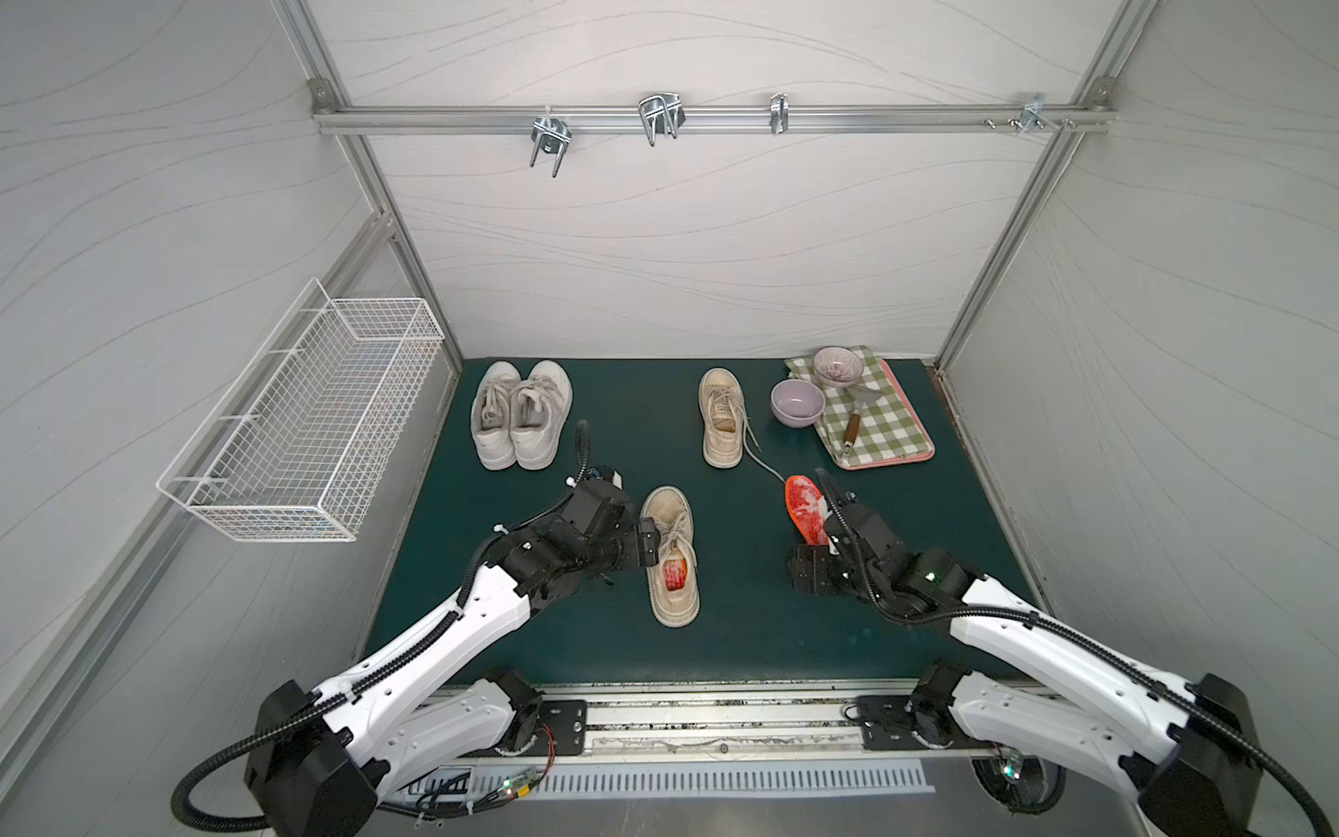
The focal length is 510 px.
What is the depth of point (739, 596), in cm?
87.5
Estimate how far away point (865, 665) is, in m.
0.81
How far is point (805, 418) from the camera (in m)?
1.05
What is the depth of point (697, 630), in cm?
85.5
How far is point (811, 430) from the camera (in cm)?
109.7
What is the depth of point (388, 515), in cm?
97.3
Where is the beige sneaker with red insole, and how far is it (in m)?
(720, 390), 1.079 m
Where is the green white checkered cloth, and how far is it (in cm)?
(876, 432), 109.9 cm
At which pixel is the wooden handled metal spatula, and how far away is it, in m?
(862, 397), 1.136 m
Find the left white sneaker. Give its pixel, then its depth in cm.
(491, 418), 104.0 cm
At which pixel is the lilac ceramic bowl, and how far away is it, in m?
(796, 402), 1.125 m
